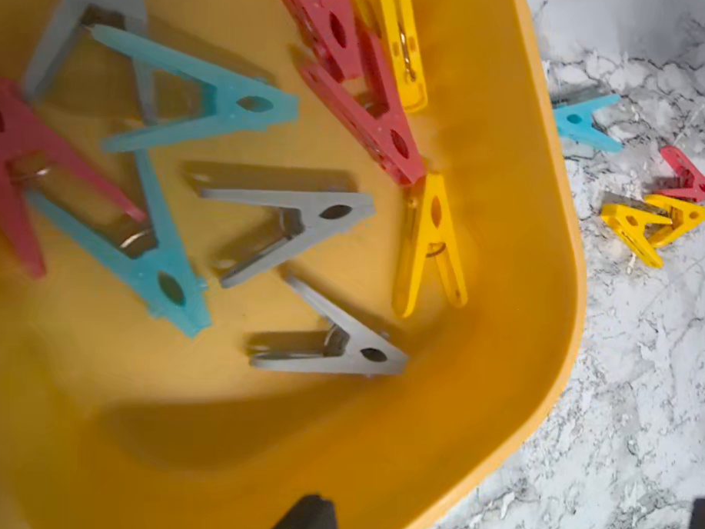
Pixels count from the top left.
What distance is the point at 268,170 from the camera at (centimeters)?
Approx. 19.1 centimeters
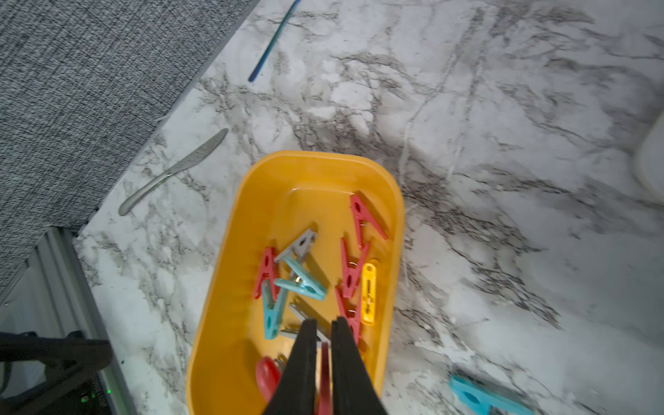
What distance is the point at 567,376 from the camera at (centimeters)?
Approx. 17.8 centimeters
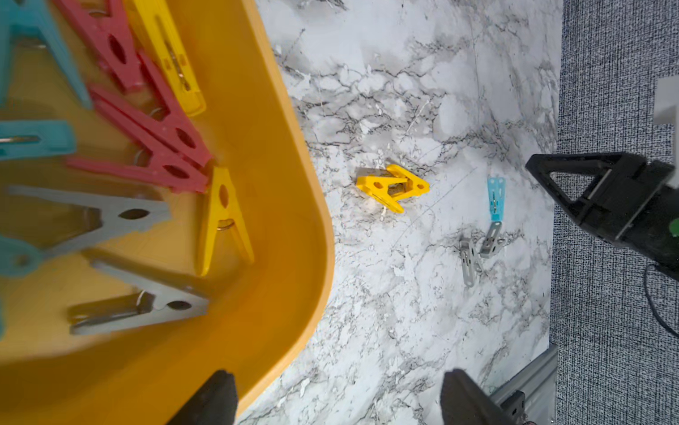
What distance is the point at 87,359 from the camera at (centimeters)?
Approx. 13.1 centimeters
